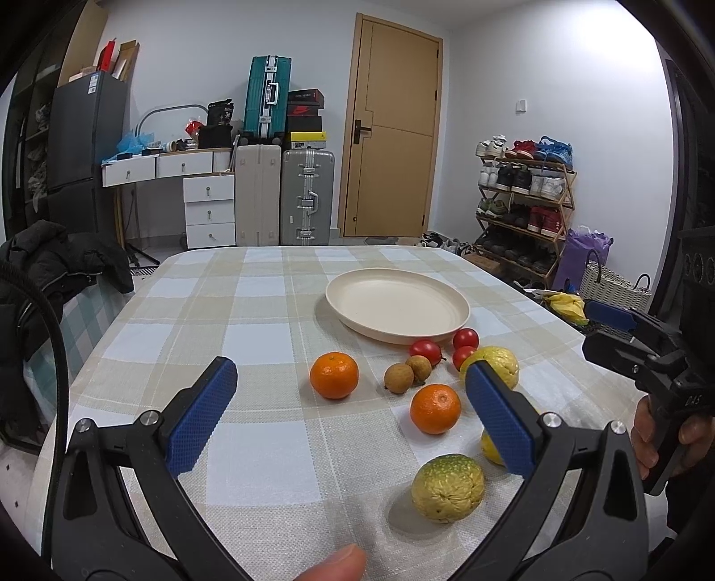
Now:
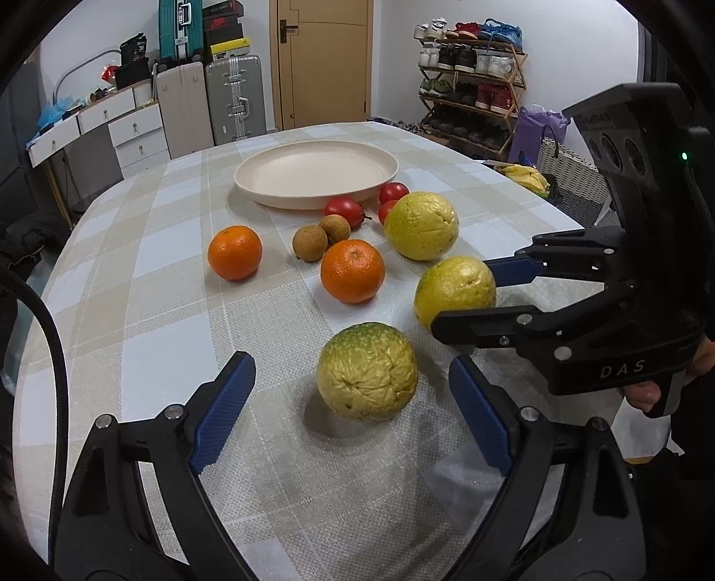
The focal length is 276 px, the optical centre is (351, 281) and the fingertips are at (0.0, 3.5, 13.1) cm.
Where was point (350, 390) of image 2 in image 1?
[443, 500]
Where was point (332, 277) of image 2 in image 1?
[423, 414]
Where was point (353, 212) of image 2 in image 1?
[434, 354]
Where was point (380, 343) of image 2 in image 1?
[467, 470]
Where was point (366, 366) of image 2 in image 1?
[458, 485]
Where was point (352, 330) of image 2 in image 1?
[445, 459]
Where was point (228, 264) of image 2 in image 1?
[330, 386]
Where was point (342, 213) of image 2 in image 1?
[426, 354]
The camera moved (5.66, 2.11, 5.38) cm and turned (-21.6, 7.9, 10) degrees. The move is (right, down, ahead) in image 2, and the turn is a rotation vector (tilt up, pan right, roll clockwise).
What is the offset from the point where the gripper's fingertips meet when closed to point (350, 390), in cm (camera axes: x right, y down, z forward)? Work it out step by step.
Same point in image 1: (443, 500)
Lens distortion: too large to triangulate
Depth by eye ≈ 11.9 cm
Right of the camera ≈ 0.0 cm
Down from the camera ≈ 5.0 cm
From the fingertips = (right, down, depth) - fingertips = (0.0, 5.0, 11.9) - (0.0, 3.5, 13.1) = (0.0, 1.5, -1.2) cm
Between the fingers? maybe
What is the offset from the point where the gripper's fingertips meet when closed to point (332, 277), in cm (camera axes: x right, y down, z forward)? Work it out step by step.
Same point in image 1: (423, 414)
Lens distortion: too large to triangulate
Depth by eye ≈ 19.9 cm
Right of the camera = (x - centre x) * depth / focal length = (332 - 351) * 19.9 / 276 = -1.4 cm
Down from the camera = (y - centre y) * depth / focal length = (277 - 281) * 19.9 / 276 = -0.3 cm
From the fingertips = (right, down, depth) - fingertips = (-1.4, -0.3, 19.9) - (0.0, 3.5, 13.1) = (-1.4, -3.8, 6.8) cm
Between the fingers? no
